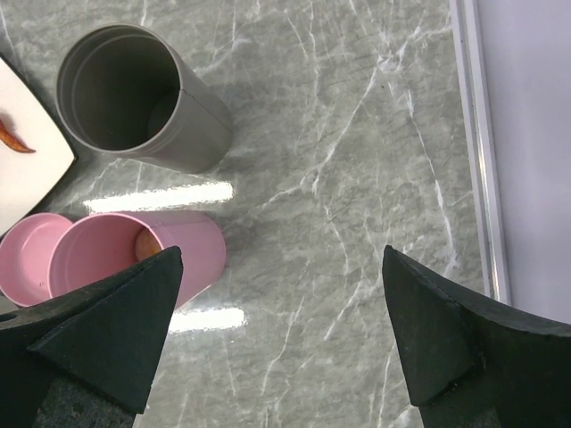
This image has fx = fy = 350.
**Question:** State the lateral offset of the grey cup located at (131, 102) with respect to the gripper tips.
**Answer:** 0.167 m to the left

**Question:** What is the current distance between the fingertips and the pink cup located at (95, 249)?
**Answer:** 0.254 m

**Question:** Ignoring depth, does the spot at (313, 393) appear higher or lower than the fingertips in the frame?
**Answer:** lower

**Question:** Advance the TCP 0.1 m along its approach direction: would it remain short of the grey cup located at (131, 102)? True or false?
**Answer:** true

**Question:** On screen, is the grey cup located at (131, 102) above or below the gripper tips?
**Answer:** above

